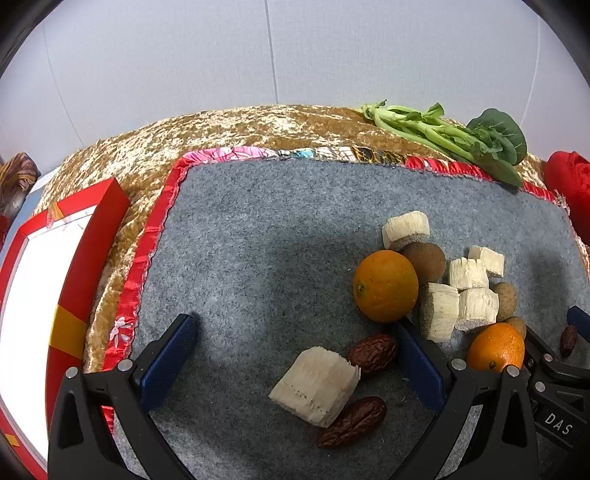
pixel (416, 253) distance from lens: 10.0 cm
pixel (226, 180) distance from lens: 14.4 cm
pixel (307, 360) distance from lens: 7.8 cm
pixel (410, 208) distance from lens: 13.0 cm
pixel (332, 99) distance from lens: 22.9 cm
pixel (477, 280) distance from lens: 8.8 cm
